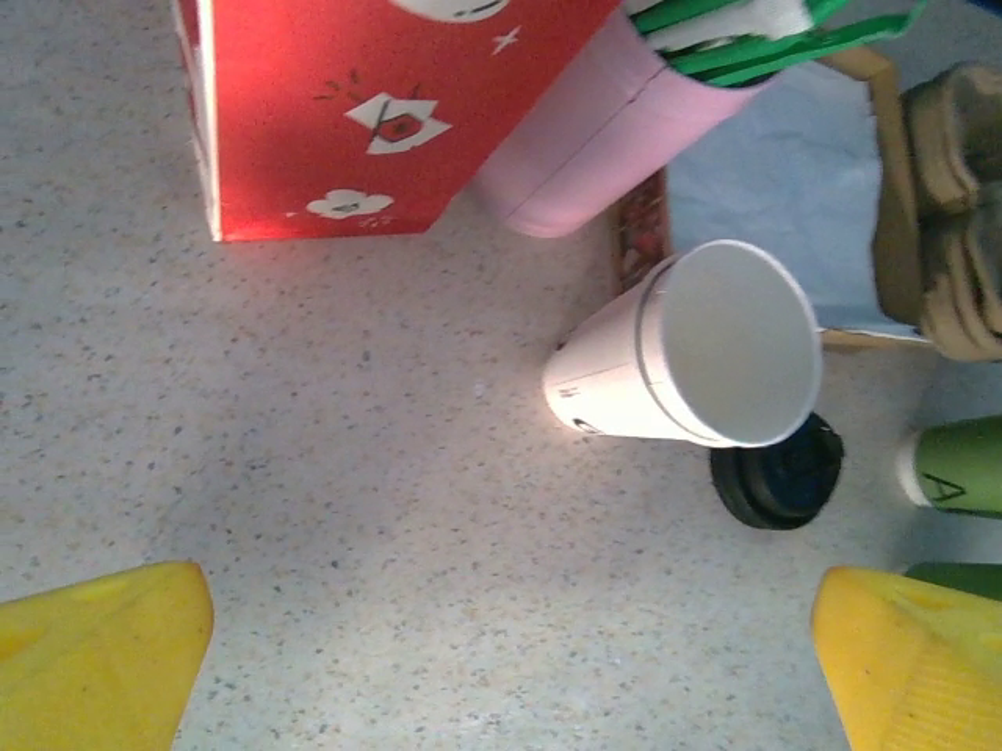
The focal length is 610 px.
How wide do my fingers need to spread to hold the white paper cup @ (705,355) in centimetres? I'd say 10.9 centimetres.
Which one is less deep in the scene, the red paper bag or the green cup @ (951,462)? Going with the red paper bag.
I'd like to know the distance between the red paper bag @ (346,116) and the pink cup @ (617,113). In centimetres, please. Looks like 11.3 centimetres.
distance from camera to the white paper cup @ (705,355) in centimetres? The depth is 24.7 centimetres.
